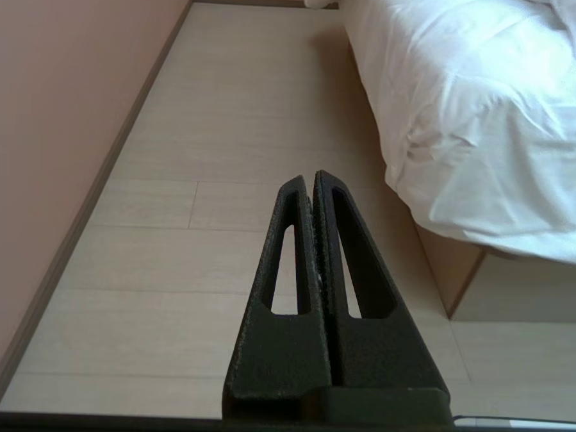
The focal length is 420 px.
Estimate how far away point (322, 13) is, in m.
2.47
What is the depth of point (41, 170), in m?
0.86
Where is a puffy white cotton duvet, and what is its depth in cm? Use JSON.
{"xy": [534, 158], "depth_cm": 57.4}
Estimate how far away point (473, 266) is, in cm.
79.0
